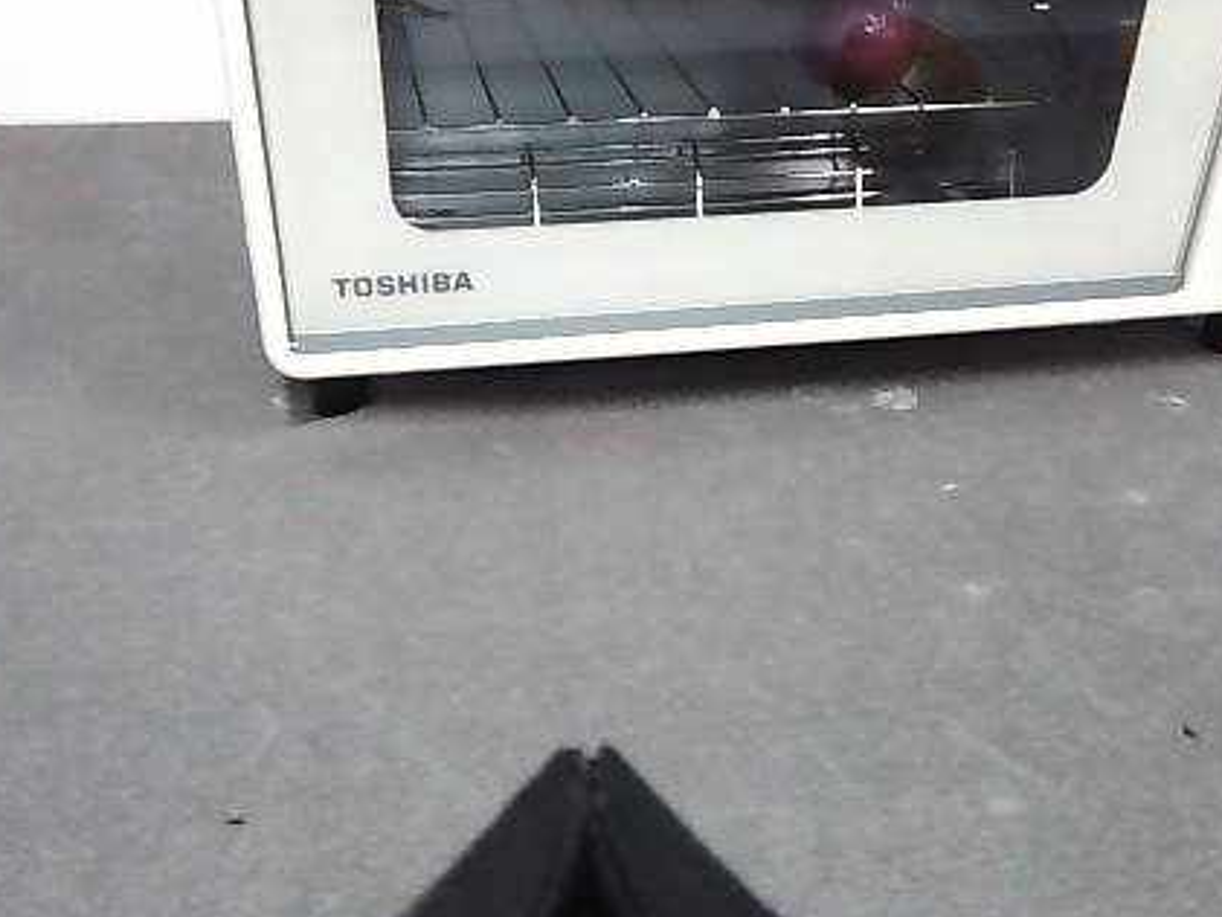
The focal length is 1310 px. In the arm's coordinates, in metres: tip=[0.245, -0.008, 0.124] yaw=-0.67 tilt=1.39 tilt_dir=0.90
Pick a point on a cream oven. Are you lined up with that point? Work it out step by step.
Cream oven: pixel (753, 161)
Where the gripper would land, going straight down: below the image
Gap right in the image ≈ 0.049 m
Gap up in the image ≈ 0.303 m
Image right, in the arm's axes = (cos(yaw), sin(yaw)) = (cos(-0.67), sin(-0.67)) = (0.784, -0.621)
Image up, in the arm's axes = (-sin(yaw), cos(yaw)) = (0.621, 0.784)
Move = gap right × image right + gap up × image up = 0.049 × (0.784, -0.621) + 0.303 × (0.621, 0.784) = (0.227, 0.207) m
New position = tip + move = (0.245, -0.008) + (0.227, 0.207) = (0.472, 0.199) m
Distance to move = √(0.227² + 0.207²) = 0.307 m
Lined up (within 0.02 m)? 0.307 ≥ 0.02, so no
